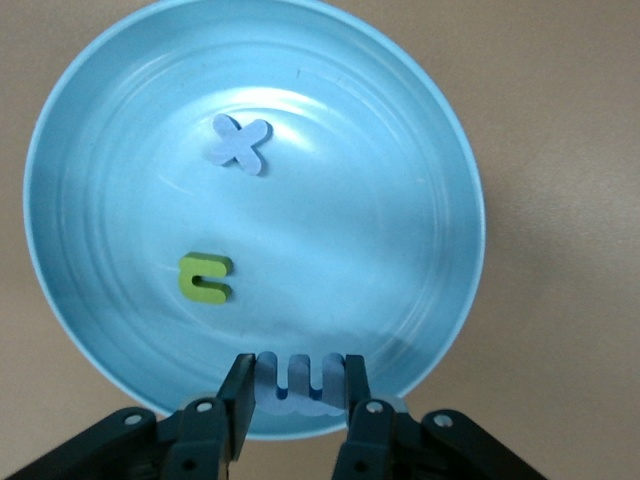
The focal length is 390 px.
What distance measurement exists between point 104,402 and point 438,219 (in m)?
0.21

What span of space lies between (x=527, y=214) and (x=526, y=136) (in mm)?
36

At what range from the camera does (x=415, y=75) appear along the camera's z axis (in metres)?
0.14

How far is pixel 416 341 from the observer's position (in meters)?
0.18

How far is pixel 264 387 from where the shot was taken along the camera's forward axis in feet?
0.49

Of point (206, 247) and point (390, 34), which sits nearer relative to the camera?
point (390, 34)

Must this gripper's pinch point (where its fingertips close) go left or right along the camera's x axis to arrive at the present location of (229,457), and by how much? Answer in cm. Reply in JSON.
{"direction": "left", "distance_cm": 2.0}

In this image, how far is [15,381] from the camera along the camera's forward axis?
0.730 ft

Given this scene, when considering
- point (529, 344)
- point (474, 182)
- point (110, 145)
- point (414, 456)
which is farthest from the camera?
point (529, 344)

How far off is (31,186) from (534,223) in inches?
8.91

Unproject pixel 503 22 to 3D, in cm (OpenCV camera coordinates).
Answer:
(7.6, -9.3, 16.1)

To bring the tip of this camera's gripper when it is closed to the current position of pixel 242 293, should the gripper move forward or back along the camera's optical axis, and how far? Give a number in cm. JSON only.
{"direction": "forward", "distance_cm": 3.2}

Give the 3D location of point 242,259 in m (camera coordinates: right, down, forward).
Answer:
(-0.040, 0.008, 0.192)

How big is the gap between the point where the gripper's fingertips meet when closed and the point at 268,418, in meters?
0.05

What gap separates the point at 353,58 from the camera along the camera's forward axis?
0.15m

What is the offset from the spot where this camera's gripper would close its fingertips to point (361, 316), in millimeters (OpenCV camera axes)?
(30, -26, 31)

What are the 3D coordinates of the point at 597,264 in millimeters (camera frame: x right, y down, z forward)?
(134, 10, 188)

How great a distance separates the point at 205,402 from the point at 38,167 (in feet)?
0.41

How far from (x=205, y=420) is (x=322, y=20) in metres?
0.14

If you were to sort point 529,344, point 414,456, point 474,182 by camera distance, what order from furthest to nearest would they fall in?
1. point 529,344
2. point 474,182
3. point 414,456

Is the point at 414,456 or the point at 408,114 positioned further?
the point at 408,114

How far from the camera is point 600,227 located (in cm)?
18.3

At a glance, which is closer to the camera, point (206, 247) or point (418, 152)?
point (418, 152)

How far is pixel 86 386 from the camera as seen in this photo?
221mm

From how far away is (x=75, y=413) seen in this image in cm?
22.7

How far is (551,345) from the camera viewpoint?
7.90 inches

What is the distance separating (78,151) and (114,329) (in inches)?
3.46
